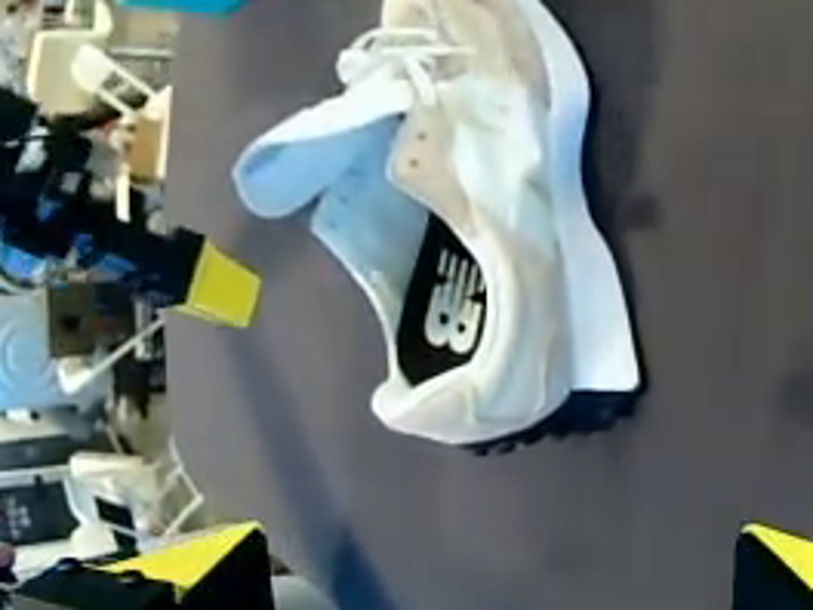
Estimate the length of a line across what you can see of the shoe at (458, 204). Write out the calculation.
True span ≈ 23.8 cm
Opposite edges: (357, 41), (591, 417)
Span in pixels = √((591 − 357)² + (417 − 41)²) = 443 px
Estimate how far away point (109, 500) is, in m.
3.319
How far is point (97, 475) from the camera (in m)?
3.485
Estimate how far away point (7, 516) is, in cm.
384.1
